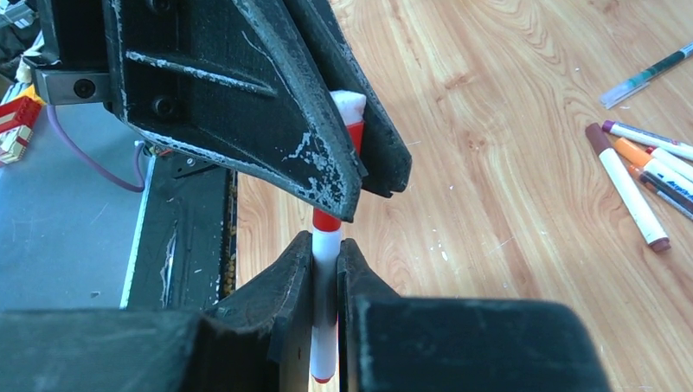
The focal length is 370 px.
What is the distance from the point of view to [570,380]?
0.100ft

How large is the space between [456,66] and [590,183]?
20.0 centimetres

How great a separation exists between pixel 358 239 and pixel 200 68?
278 millimetres

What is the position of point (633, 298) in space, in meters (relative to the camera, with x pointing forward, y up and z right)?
(0.272, -0.076, 0.211)

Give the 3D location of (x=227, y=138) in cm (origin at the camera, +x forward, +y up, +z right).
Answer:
(11.1, 1.7, -3.6)

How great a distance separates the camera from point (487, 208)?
0.340 metres

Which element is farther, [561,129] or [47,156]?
[47,156]

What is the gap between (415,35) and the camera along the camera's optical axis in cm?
48.7

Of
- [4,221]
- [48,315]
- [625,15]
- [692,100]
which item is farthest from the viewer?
[4,221]

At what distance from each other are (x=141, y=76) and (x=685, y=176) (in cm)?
37.8

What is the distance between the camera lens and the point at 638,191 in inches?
11.76

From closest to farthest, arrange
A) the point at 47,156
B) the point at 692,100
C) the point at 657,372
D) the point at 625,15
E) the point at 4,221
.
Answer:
the point at 657,372, the point at 692,100, the point at 625,15, the point at 4,221, the point at 47,156

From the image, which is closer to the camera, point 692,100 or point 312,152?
point 312,152

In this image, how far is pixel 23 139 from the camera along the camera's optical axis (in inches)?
26.07

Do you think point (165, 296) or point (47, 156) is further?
point (47, 156)

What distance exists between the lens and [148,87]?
0.110 m

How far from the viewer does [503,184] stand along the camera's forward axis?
0.347 m

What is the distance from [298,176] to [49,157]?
72.1cm

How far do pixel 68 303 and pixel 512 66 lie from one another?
59.0 centimetres

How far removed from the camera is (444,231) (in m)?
0.342

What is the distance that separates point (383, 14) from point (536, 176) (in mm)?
329

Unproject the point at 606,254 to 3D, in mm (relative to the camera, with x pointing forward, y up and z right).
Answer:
(291, -46, 204)

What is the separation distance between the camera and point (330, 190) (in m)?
0.095
